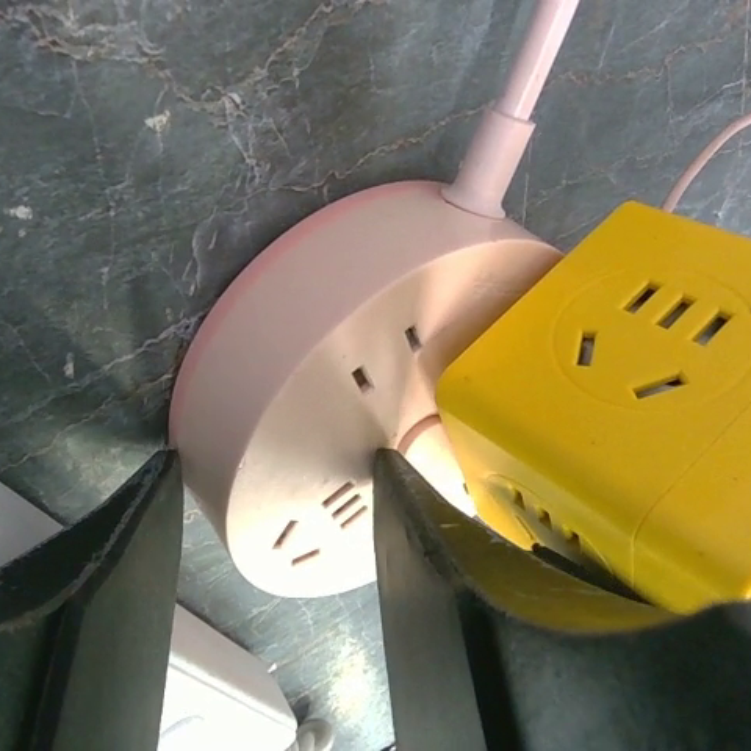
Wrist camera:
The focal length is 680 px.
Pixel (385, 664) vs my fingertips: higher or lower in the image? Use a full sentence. Pixel (385, 664) is lower in the image.
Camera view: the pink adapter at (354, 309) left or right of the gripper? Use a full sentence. To line up with the pink adapter at (354, 309), the gripper must shift right.
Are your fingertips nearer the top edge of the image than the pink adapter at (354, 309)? No.
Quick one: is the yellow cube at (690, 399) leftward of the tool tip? no
